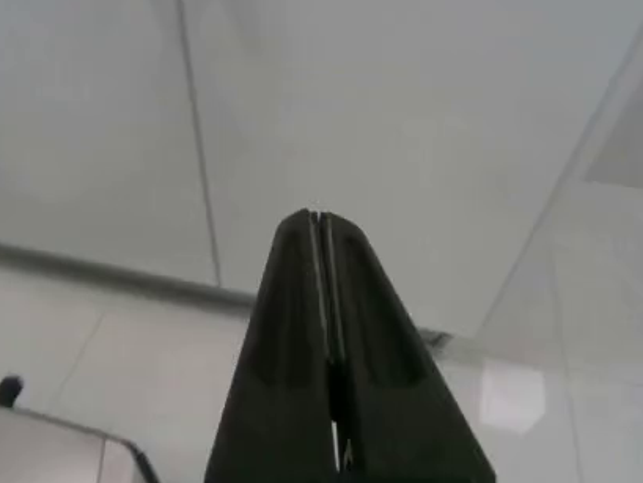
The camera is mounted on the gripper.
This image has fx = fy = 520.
### At what distance from the camera does the point at (555, 156) appear (centimeters)?
Maybe 51 cm.

### Quick one: depth of the point at (610, 66) (centimeters)?
44 cm, roughly.

### Looking at this photo, is the point at (604, 107) or the point at (35, 178) farther from where the picture was taken?
The point at (35, 178) is the more distant one.

### distance from camera to the point at (0, 142) (centimeters)?
Looks like 63 cm.

